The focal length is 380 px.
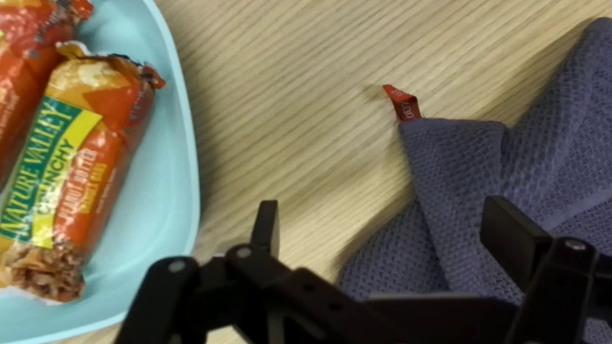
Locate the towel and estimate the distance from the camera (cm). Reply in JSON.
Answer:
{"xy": [466, 154], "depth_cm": 20.0}

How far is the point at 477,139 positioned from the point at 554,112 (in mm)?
39

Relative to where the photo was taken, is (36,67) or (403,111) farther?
(403,111)

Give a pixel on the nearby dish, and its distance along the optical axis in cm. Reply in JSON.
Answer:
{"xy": [163, 196], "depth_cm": 20.7}

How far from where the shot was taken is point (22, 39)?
160 mm

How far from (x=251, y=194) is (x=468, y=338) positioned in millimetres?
154

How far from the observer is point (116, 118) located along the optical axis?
0.560 feet

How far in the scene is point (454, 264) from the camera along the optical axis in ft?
0.60

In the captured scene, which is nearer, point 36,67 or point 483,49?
point 36,67

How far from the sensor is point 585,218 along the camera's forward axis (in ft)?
0.83

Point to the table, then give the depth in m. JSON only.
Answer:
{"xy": [296, 92], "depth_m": 0.211}

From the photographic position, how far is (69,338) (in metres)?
0.21

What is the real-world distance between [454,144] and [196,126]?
141mm

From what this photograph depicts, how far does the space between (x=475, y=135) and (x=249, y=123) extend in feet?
0.41

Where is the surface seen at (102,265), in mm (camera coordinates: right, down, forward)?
(-112, 51, 208)

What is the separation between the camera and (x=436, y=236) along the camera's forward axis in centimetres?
19.1

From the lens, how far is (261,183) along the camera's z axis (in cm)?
21.7

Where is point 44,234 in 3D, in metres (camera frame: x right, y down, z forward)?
(-0.119, 0.029, 0.173)

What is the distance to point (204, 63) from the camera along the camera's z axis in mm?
201

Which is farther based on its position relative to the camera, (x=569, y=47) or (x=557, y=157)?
(x=569, y=47)
